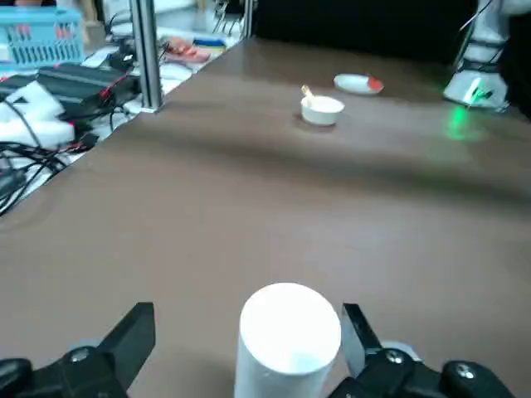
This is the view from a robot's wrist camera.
Per the wrist feed, pointing the jaws at the cap at pixel (x=289, y=332) needs a move down.
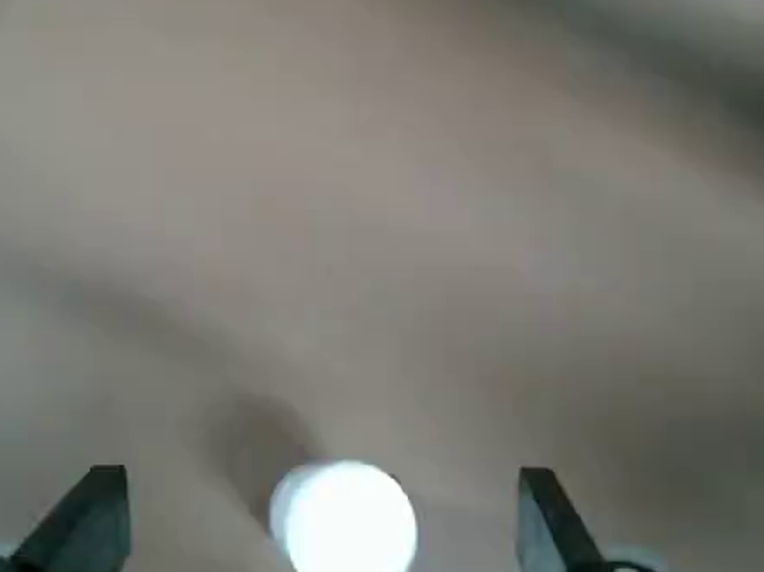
Per the wrist feed, pointing the jaws at the oil pot at pixel (x=350, y=533) needs a move down.
